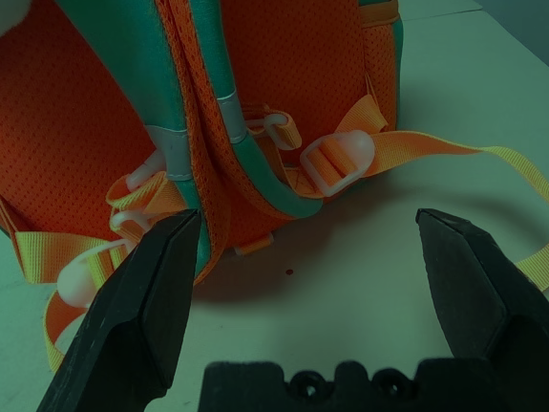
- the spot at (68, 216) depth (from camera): 18.7cm.
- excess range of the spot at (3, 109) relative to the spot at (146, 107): 2.5cm.
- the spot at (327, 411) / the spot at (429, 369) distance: 1.8cm.
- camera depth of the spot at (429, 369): 6.1cm.
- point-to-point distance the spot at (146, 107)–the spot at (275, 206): 7.3cm.
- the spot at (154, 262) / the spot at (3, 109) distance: 12.0cm.
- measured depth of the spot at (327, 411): 5.6cm.
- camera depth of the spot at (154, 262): 9.3cm.
